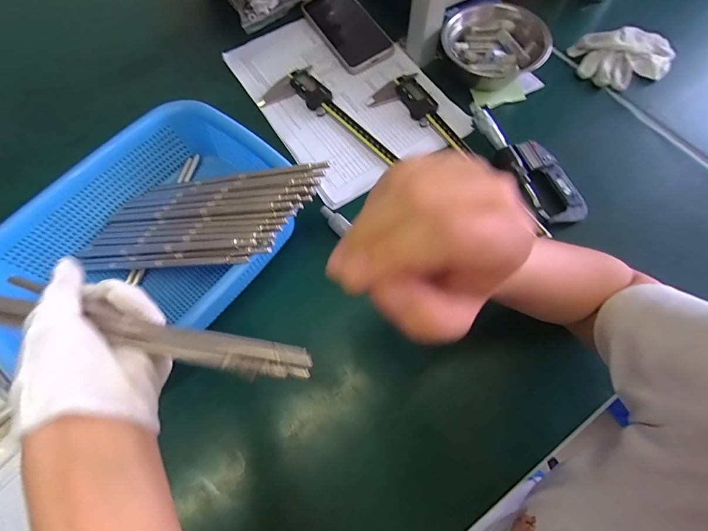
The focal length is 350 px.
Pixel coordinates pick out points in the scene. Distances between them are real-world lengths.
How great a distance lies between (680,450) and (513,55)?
0.43m

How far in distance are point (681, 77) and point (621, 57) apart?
0.632 ft

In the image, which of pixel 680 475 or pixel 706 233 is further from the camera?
pixel 706 233

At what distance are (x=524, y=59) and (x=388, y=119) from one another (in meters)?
0.18

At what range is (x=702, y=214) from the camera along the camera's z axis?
1.400ft

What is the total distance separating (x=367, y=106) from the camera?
453 millimetres

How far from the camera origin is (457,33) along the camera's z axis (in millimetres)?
440

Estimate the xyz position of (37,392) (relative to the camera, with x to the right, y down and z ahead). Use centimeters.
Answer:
(-15.6, 6.3, 17.1)

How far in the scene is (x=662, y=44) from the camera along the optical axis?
17.81 inches

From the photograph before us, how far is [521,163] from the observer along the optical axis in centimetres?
39.8

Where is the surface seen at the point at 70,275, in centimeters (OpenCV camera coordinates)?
(-18.9, 0.7, 23.1)

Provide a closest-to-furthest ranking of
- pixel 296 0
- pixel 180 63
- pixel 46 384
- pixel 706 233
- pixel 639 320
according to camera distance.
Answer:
pixel 46 384 < pixel 639 320 < pixel 706 233 < pixel 296 0 < pixel 180 63

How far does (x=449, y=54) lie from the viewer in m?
0.43

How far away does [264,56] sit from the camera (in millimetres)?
489

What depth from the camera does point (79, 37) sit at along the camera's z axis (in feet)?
1.89

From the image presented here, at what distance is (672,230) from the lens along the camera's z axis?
18.30 inches

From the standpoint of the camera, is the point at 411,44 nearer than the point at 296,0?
Yes

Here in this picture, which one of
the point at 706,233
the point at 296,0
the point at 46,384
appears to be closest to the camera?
the point at 46,384

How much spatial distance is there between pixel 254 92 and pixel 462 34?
0.934 ft

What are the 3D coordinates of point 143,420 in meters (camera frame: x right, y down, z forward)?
(-0.116, 0.085, 0.191)

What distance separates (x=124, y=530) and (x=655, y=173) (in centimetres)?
60.8

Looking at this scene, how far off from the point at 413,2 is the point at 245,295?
0.39 m

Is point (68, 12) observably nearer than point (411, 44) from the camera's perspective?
No
